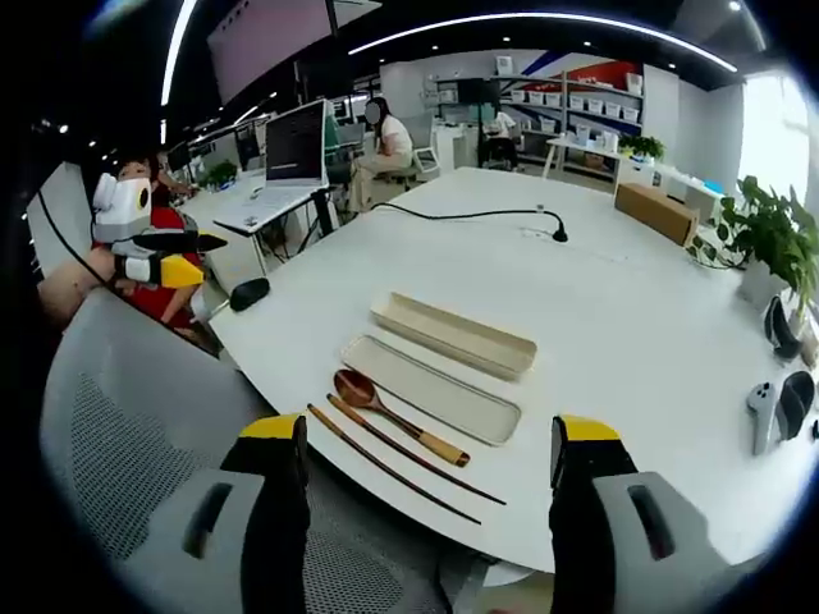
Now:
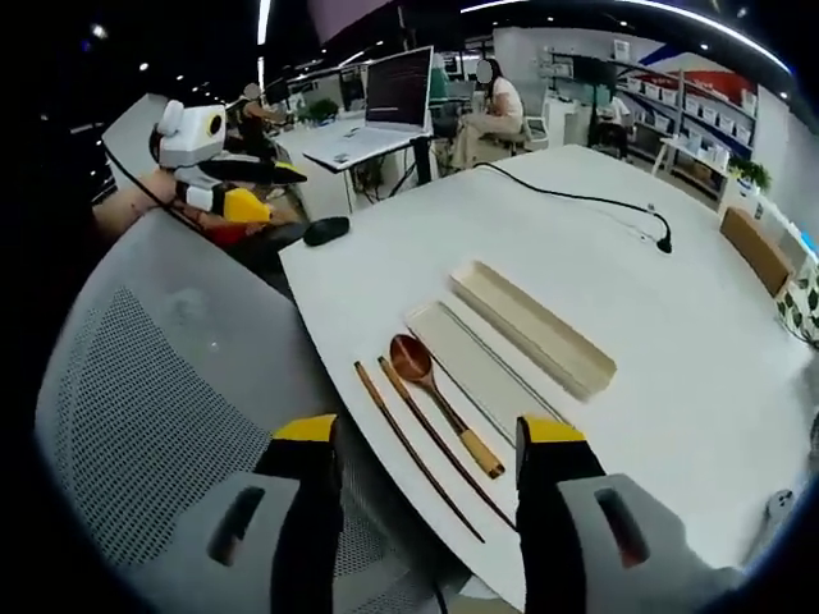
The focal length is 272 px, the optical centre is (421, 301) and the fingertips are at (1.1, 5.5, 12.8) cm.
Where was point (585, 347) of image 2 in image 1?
[505, 339]
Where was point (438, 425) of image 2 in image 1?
[396, 436]
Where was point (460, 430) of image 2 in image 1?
[416, 435]
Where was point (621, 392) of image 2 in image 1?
[548, 365]
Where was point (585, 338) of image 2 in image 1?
[504, 332]
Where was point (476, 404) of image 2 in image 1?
[424, 411]
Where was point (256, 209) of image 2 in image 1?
[191, 272]
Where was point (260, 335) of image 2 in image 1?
[215, 399]
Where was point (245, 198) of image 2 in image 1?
[179, 264]
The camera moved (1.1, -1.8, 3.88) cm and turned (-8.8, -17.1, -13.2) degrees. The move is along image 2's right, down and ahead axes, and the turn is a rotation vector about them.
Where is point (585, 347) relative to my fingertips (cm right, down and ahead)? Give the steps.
Match in image 1: (505, 339)
Lens distortion: too large to triangulate
Depth by eye ≈ 26.2 cm
Right of the camera ≈ 18.4 cm
Down from the camera ≈ 5.2 cm
From the fingertips = (right, down, depth) - fingertips = (18.4, 5.2, 26.2) - (1.1, 5.5, 12.8) = (17.3, -0.3, 13.4) cm
Is that point where the fingertips would close? no
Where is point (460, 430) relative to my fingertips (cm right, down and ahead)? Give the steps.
Match in image 1: (416, 435)
Lens distortion: small
With the camera's turn undone = (416, 435) rotated by (8.8, 17.1, 13.2) degrees = (471, 394)
Shift in y = 394 - 430 = -36 px
Pixels from centre = 394 - 301 = 93 px
Depth = (focal length × move down - pixels from centre × move ahead) / shift = (272 × (-1.8) - 93 × 3.88) / (-36) = (-489.6 - 360.84) / (-36) = -850.44 / (-36) = 23.6 cm
Right of the camera ≈ 3.7 cm
Down from the camera ≈ 12.3 cm
From the fingertips = (right, down, depth) - fingertips = (3.7, 12.3, 23.6) - (1.1, 5.5, 12.8) = (2.6, 6.8, 10.8) cm
Is that point where the fingertips would close? no
